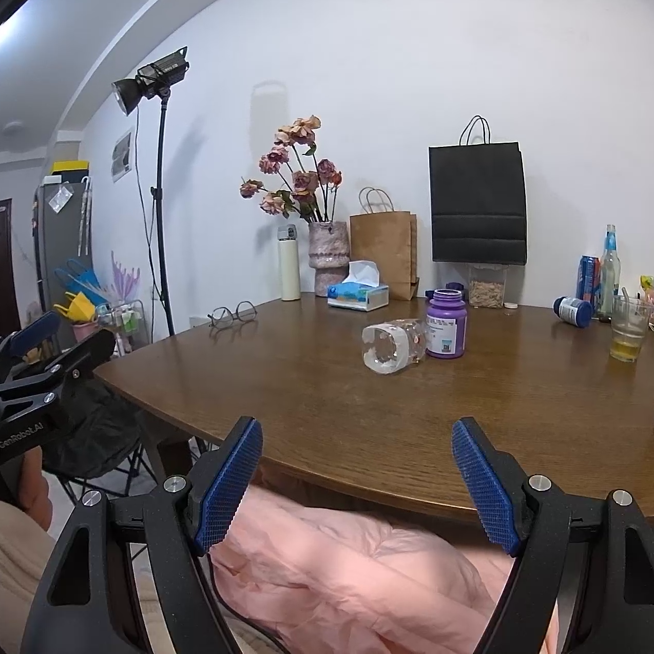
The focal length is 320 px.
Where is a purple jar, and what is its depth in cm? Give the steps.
Position in the image: (445, 323)
Edges: (443, 358), (448, 290)
Size in the image = sqrt((448 - 443)^2 + (358 - 290)^2) = 68 px
True size ≈ 10.6 cm
Depth = focal length * true size / size in the image = 320 * 10.6 / 68 = 49.9 cm
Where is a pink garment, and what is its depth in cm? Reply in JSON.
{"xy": [334, 580], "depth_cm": 17.3}
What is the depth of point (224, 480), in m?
0.08
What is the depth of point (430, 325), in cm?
47.4
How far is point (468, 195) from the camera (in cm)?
72.8
